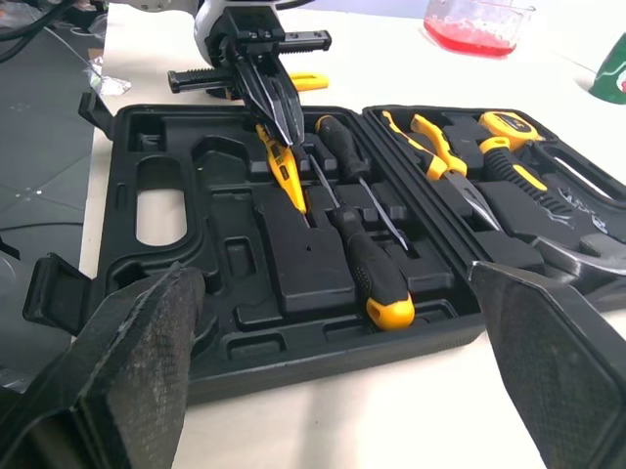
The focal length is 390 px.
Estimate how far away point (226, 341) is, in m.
0.178
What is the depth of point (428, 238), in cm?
23.8
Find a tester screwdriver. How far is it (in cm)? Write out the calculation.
Location: (284, 181)
Edge pixels: (272, 172), (295, 164)
Apparent size = √((295 − 272)² + (172 − 164)²) = 24 px
True size ≈ 1.7 cm
Distance = focal length × true size ÷ apparent size = 390 × 1.7 ÷ 24 = 27.6 cm
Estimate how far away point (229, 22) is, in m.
0.258
